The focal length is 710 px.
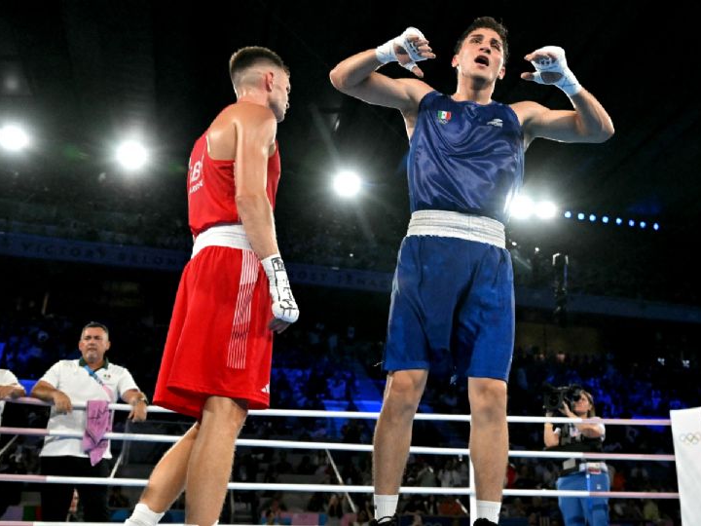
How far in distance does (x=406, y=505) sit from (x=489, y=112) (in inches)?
279

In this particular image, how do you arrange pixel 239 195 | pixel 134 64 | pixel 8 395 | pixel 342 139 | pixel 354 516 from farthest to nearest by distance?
pixel 342 139 → pixel 134 64 → pixel 354 516 → pixel 8 395 → pixel 239 195

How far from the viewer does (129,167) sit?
15.0 metres

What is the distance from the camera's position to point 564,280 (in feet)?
40.5

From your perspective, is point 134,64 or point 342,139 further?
point 342,139

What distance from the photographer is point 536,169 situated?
45.6 ft

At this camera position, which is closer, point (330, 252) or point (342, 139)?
point (342, 139)

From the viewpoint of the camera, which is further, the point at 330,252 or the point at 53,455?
the point at 330,252

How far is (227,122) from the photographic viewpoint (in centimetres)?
235

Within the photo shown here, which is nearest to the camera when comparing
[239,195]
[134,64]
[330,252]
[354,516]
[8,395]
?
[239,195]

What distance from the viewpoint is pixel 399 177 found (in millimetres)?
15208

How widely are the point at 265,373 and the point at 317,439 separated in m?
8.69

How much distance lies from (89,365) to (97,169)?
494 inches

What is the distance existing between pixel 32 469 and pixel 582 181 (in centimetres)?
1136

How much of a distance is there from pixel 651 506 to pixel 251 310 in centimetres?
942

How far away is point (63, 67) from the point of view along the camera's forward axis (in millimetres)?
11523

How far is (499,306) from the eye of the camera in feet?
7.47

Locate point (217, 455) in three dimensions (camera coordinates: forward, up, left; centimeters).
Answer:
(210, -56, 39)

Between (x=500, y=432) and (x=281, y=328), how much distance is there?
754 millimetres

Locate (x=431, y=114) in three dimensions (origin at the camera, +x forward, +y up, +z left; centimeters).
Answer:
(255, 54, -30)

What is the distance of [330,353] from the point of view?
1592 centimetres

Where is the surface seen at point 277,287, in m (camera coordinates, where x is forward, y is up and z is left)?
(2.14, -0.07, 0.22)

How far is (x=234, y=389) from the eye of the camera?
6.98ft
